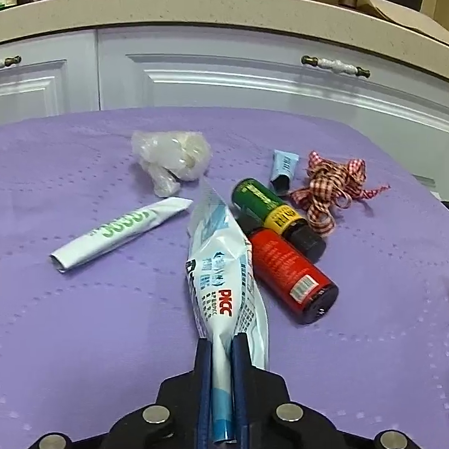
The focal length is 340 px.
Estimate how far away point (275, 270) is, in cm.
16.6
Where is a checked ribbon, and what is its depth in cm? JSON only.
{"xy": [332, 191], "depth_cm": 22.5}
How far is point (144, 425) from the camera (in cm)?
7.4
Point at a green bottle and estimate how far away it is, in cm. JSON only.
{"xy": [272, 210], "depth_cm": 19.9}
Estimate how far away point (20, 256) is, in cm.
17.8
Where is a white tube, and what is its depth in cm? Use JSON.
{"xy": [118, 237], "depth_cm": 18.3}
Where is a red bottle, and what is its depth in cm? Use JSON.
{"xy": [291, 270], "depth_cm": 16.1}
